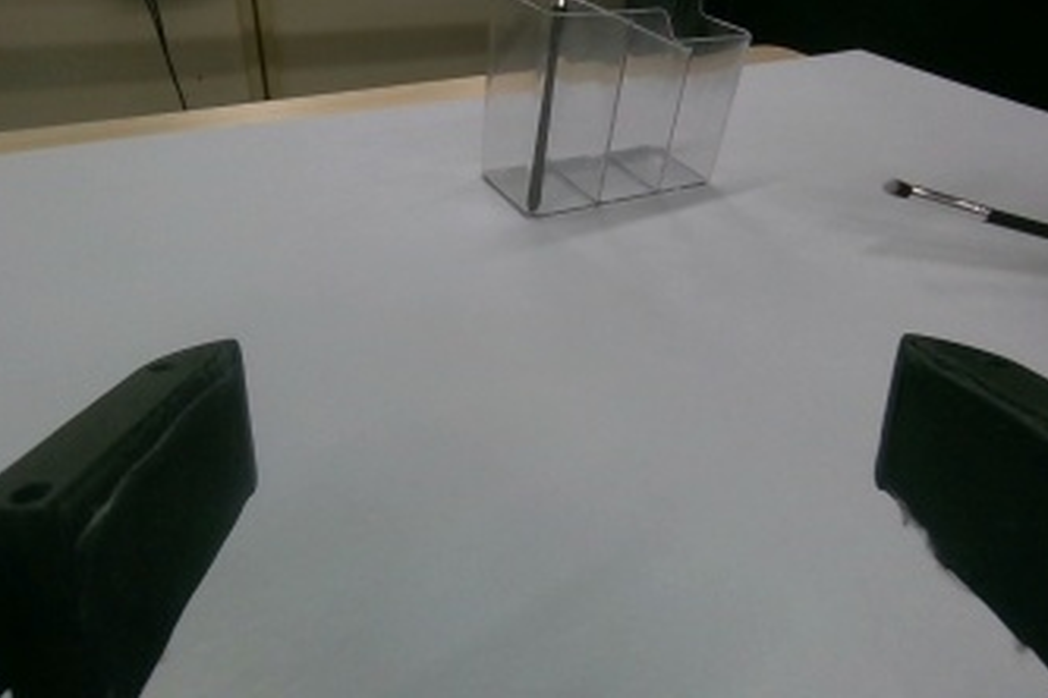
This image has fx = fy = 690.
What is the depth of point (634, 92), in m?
0.33
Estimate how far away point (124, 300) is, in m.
0.28
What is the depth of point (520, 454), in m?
0.23
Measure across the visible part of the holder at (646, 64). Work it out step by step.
Physical size ~ 13.3 cm
Edges: (486, 97), (731, 97)
Size in the image = 731 - 486 = 245 px
